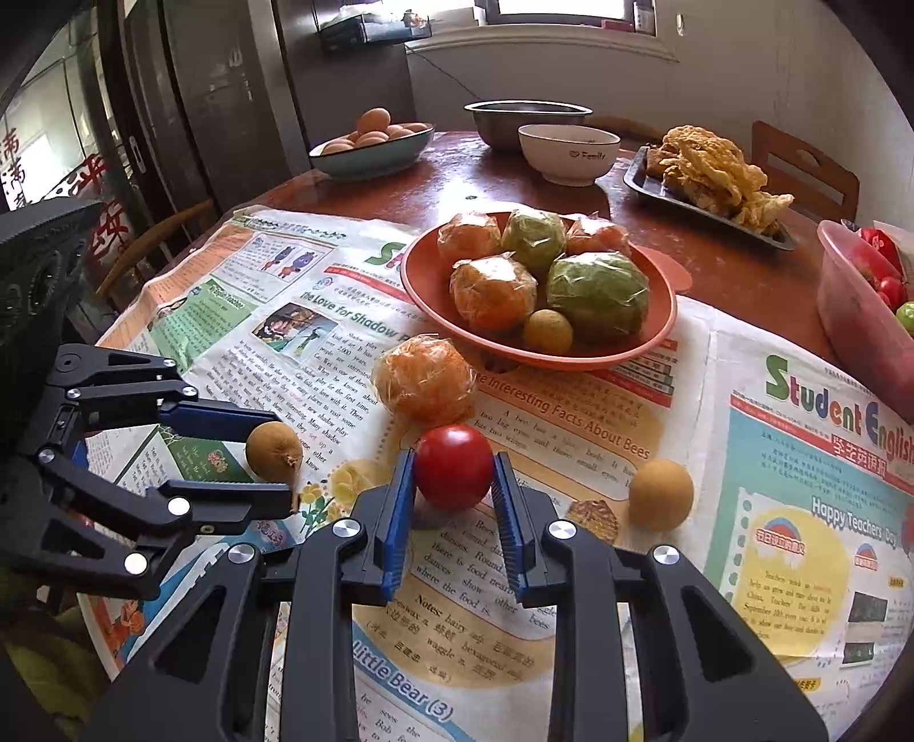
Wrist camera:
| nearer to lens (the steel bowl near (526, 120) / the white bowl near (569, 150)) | white bowl |
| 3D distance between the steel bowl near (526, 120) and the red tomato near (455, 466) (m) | 0.435 |
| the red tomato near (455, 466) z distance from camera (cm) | 11.0 |
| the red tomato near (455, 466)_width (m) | 0.027 |
